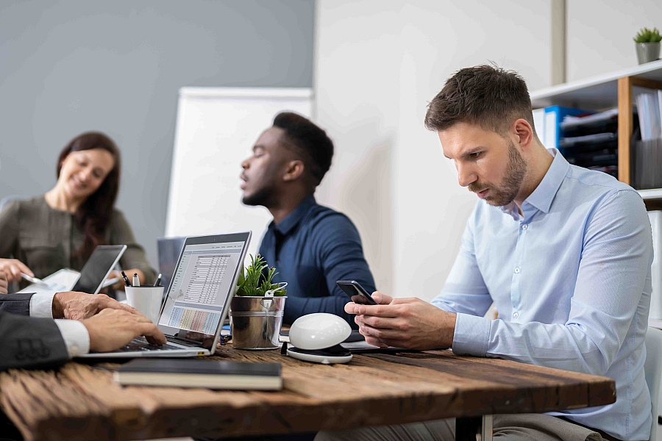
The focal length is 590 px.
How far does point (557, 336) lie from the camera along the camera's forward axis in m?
1.15

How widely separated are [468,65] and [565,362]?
209 cm

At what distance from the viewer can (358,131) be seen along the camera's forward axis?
11.8 feet

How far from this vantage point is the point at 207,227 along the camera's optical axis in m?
3.54

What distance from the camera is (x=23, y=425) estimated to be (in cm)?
62

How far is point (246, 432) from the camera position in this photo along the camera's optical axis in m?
0.66

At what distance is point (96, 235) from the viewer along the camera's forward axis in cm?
320

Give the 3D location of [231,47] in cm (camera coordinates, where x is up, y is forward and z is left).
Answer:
(118, 400, 68)

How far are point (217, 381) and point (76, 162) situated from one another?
9.35 feet

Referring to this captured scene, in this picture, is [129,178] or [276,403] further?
[129,178]

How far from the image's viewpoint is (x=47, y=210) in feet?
10.5

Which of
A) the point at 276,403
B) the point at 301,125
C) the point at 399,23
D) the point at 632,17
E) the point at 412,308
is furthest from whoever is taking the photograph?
the point at 399,23

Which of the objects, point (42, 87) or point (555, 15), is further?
point (42, 87)

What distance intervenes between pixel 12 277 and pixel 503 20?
7.92 feet

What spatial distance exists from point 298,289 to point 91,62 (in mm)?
2612

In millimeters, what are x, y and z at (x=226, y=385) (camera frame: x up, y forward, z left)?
(-205, 730, 130)

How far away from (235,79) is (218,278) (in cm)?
307

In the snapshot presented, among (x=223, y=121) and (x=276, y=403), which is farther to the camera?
(x=223, y=121)

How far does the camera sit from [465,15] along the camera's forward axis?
2.96 m

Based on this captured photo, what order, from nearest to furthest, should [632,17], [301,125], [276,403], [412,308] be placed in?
[276,403] → [412,308] → [632,17] → [301,125]

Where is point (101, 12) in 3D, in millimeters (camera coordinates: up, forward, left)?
(1405, 3979, 1549)

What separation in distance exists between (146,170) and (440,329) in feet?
10.3

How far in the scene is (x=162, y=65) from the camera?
13.1ft
